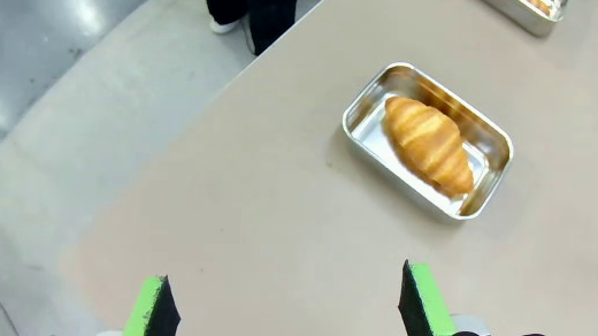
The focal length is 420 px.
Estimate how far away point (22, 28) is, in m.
1.82
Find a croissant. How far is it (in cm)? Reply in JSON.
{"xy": [424, 135], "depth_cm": 45.7}
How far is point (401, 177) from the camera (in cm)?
44.4
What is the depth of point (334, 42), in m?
0.56
